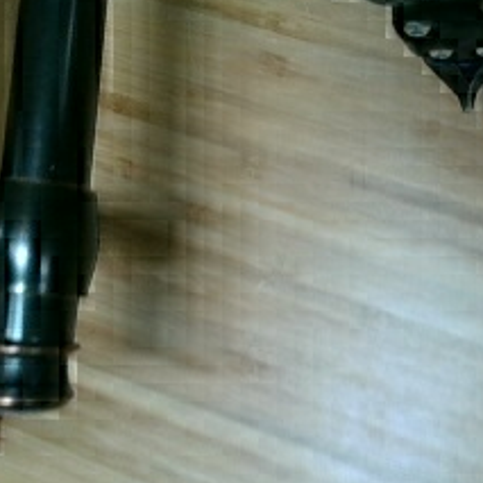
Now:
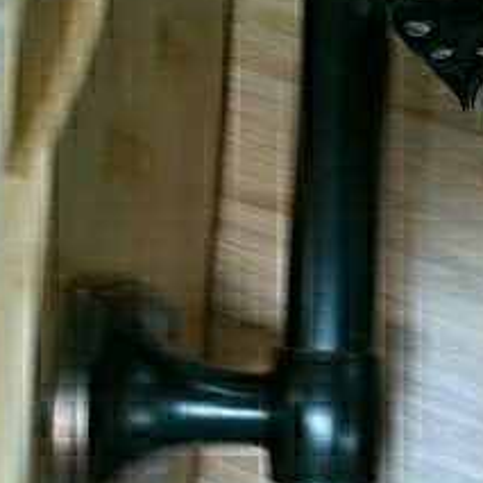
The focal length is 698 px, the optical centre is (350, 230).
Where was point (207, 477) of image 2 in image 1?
hidden
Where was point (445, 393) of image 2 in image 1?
[222, 258]
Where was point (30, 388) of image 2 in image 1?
out of view
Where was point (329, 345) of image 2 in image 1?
[34, 175]
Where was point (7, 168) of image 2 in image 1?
out of view
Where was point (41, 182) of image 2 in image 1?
out of view
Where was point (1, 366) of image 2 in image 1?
out of view
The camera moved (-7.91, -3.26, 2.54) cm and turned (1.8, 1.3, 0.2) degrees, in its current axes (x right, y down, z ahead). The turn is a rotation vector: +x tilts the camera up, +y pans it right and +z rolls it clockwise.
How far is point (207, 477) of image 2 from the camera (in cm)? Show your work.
Same point in image 1: hidden, so can't triangulate
Depth by eye ≈ 22.0 cm
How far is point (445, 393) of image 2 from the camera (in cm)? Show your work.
Same point in image 1: (222, 258)
Lens distortion: small
Without the rotation = (222, 258) rotated by (-1.8, -1.3, -0.2) degrees = (205, 281)
Shift in x = 205 − 445 = -240 px
Pixels from centre = 205 − 350 = -145 px
Depth = (focal length × move right − pixels from centre × move ahead) / shift = (698 × (-7.91) − (-145) × 2.54) / (-240) = (-5521.18 − (-368.3)) / (-240) = -5152.88 / (-240) = 21.5 cm
